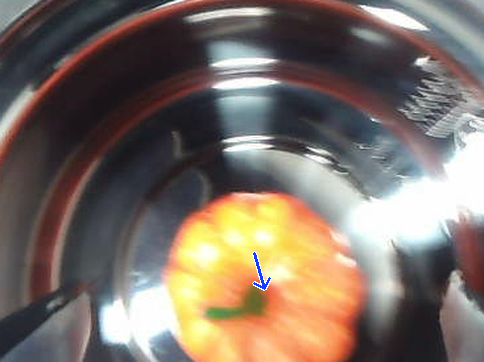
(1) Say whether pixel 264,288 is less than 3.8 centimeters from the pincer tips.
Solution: no
